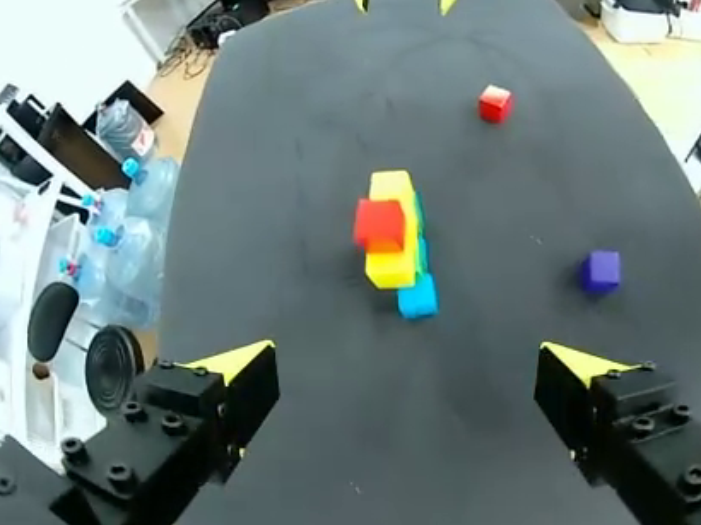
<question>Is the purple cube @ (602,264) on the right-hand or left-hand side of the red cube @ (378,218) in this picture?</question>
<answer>right</answer>
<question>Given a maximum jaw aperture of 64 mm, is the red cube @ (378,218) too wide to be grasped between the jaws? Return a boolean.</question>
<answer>false</answer>
